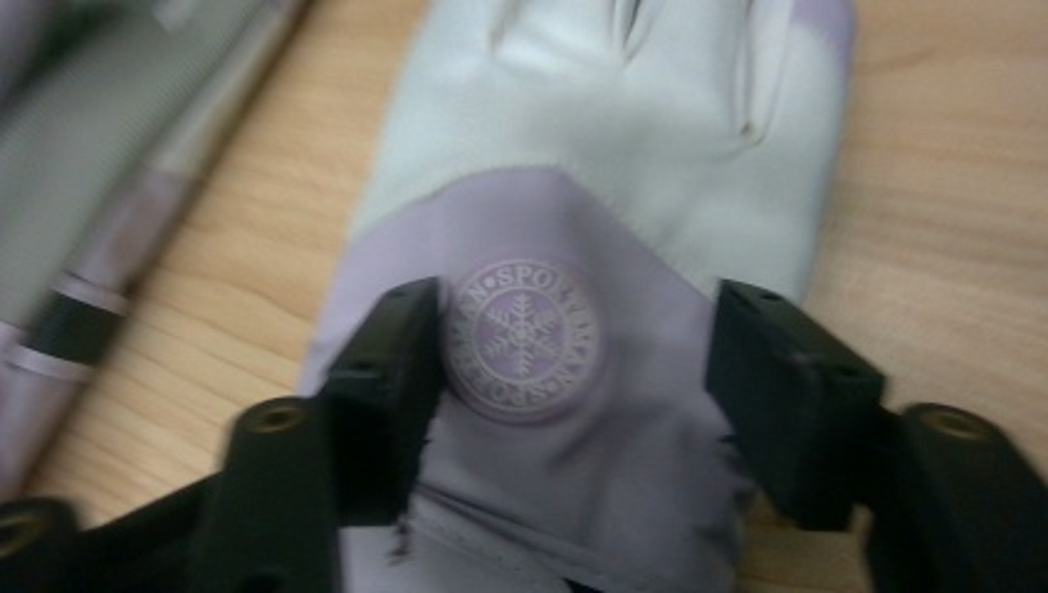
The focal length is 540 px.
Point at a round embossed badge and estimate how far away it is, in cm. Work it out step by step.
Pixel: (522, 327)
Endpoints: (524, 260), (524, 418)
Span in the image = 418 − 260 = 158 px
True span ≈ 2.8 cm
Depth = focal length × true span / span in the image = 540 × 2.8 / 158 = 9.6 cm
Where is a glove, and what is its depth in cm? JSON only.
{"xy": [606, 166], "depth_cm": 10.4}
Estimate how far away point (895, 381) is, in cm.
11.9
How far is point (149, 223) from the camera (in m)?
0.16
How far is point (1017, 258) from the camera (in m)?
0.12
